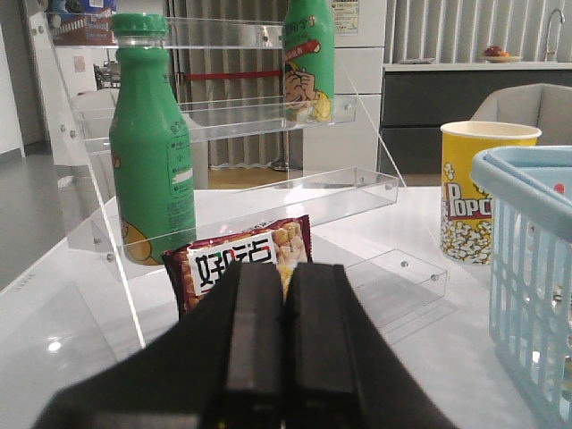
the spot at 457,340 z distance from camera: 0.441 metres.
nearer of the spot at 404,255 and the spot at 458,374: The spot at 458,374.
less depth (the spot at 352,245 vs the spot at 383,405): The spot at 383,405.
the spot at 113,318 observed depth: 0.484 metres.
